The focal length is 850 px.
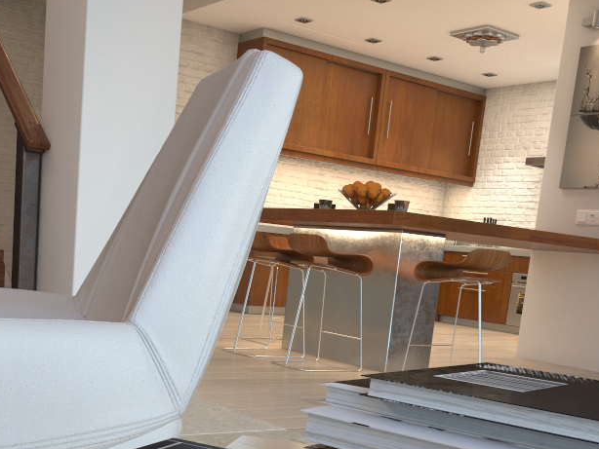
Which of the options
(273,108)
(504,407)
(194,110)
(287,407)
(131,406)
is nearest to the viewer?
(504,407)

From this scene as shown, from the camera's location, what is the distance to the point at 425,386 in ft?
1.59

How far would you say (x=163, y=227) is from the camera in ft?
4.88

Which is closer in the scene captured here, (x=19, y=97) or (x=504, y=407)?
(x=504, y=407)

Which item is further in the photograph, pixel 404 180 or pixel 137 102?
pixel 404 180

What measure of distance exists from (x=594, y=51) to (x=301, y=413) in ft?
14.2

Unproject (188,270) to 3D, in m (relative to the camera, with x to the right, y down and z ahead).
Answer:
(-0.18, 0.07, 1.41)

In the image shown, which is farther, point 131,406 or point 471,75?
point 471,75

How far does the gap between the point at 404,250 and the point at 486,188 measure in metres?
6.00

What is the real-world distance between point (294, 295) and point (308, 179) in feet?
14.0

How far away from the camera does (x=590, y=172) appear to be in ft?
21.6

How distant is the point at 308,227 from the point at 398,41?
12.9 ft

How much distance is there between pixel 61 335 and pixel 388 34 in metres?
8.00

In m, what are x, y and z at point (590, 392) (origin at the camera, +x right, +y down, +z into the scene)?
(0.18, 0.10, 0.53)

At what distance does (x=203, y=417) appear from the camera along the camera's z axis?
10.4 ft

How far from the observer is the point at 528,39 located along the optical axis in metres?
8.70

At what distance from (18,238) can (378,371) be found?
2279 mm

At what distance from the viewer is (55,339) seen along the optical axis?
4.02ft

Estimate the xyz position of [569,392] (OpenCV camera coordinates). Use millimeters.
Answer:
(163, 101, 516)

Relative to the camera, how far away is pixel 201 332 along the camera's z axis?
1420 mm

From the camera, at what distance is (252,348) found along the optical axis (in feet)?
18.5

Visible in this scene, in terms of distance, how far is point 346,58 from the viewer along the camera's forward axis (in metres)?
9.64

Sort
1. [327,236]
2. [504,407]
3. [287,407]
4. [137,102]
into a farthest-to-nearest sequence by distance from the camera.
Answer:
1. [327,236]
2. [137,102]
3. [287,407]
4. [504,407]
